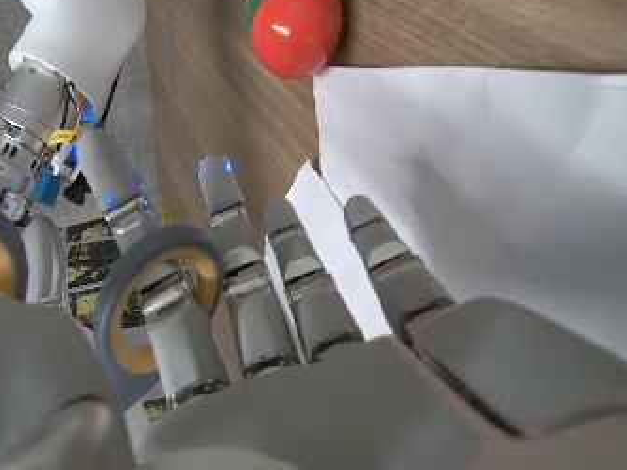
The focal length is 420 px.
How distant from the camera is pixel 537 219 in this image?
19.2cm

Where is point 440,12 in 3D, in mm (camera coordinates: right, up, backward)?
(54, 93, -219)

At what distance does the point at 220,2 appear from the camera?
0.444 meters

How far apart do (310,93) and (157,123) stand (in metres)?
0.652

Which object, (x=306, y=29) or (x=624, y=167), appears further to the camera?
(x=306, y=29)

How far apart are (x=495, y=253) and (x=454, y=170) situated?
4.0 cm

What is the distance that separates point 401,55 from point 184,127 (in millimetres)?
507

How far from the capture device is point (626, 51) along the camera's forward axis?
0.535ft

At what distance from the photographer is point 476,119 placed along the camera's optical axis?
20.9 centimetres

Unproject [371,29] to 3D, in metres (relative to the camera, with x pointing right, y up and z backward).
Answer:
(0.029, 0.106, -0.259)

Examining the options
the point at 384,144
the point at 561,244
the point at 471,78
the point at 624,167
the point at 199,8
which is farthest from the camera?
the point at 199,8

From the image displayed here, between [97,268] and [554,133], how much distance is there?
864 mm

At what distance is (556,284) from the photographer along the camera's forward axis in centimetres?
18.9

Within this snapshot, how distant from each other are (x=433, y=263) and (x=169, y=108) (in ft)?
2.123

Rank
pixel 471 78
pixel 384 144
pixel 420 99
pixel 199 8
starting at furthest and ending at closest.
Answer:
1. pixel 199 8
2. pixel 384 144
3. pixel 420 99
4. pixel 471 78

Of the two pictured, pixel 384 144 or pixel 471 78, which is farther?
pixel 384 144

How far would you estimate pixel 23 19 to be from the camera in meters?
0.681

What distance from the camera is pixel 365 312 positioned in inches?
11.51

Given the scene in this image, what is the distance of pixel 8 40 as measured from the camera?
685mm

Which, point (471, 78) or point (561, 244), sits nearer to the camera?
point (561, 244)

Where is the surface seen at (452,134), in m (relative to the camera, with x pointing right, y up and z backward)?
(0.061, 0.042, -0.220)

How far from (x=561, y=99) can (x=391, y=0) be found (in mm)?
105

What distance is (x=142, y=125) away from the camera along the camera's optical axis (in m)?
0.921
